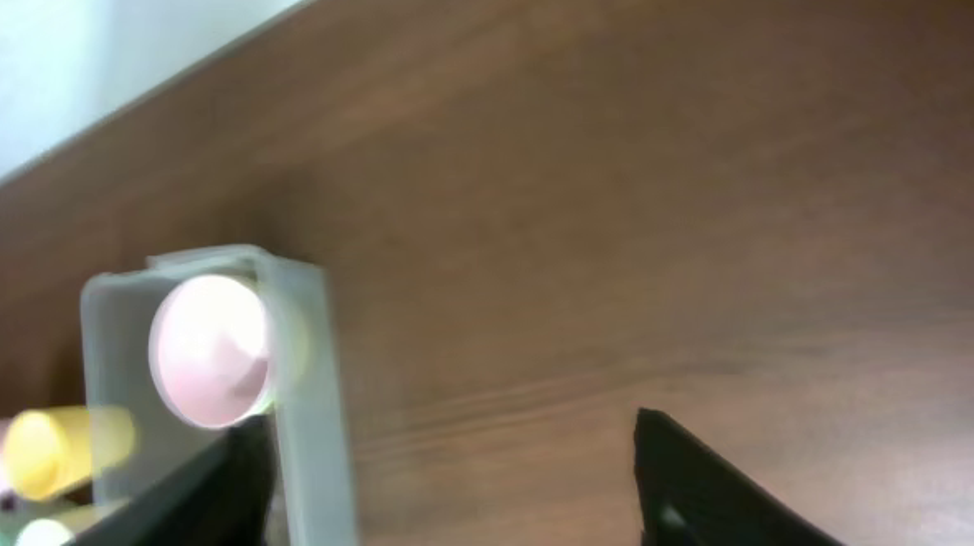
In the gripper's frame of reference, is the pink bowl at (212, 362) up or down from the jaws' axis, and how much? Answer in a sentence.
It's 19.4 centimeters down in the gripper's frame.
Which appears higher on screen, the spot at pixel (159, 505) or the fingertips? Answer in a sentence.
The fingertips are higher in the picture.
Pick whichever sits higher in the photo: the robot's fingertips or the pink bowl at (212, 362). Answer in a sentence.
In the photo, the pink bowl at (212, 362) appears higher than the robot's fingertips.
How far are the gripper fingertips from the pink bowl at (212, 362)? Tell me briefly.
Something like 39.1 centimeters.
